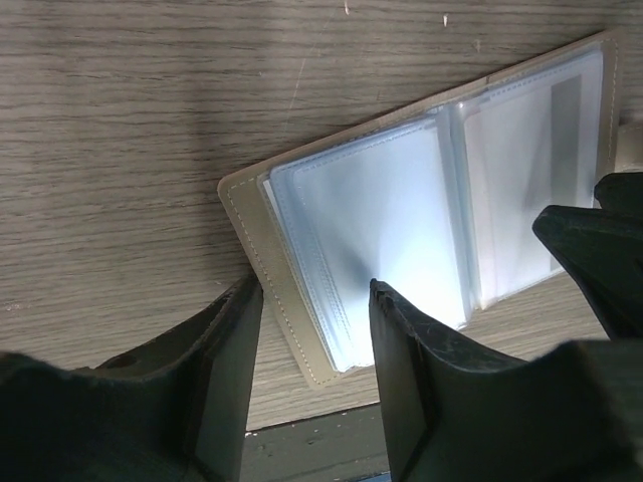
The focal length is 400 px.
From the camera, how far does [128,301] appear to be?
140mm

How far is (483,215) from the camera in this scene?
16.1 centimetres

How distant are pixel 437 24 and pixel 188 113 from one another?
0.281ft

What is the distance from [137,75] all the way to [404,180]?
0.305ft

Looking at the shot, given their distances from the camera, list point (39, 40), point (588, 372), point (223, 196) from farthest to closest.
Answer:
point (223, 196) → point (39, 40) → point (588, 372)

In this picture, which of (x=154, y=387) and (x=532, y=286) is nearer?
(x=154, y=387)

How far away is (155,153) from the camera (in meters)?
0.122

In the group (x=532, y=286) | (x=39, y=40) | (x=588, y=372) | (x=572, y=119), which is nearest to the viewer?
(x=588, y=372)

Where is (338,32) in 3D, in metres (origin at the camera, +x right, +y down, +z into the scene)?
(0.005, -0.065, 0.121)

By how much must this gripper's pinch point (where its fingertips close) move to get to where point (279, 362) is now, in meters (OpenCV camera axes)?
(-0.015, 0.034, 0.022)

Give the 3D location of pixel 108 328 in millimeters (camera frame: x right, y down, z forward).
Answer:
(-78, 31, 143)

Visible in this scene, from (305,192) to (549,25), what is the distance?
0.345ft

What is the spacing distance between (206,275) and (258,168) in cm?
4.4

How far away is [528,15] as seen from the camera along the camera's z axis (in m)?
0.135

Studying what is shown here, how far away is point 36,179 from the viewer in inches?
4.56

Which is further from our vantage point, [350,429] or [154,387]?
[350,429]

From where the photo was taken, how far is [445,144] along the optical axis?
0.144 meters

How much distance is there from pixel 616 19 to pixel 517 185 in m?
0.068

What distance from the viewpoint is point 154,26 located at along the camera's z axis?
10.8 cm

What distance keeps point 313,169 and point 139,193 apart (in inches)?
2.25

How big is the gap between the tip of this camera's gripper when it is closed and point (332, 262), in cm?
1.3

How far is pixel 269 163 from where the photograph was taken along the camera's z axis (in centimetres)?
13.3

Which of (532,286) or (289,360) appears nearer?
(289,360)

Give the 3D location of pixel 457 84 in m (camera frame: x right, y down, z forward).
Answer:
(0.048, -0.056, 0.139)

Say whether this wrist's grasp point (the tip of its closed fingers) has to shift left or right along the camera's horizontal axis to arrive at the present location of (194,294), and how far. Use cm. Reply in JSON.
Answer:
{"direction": "left", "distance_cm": 4.4}

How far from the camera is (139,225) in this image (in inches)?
5.11

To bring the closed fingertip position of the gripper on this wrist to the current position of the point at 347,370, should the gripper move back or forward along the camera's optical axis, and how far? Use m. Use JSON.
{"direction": "forward", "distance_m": 0.030}
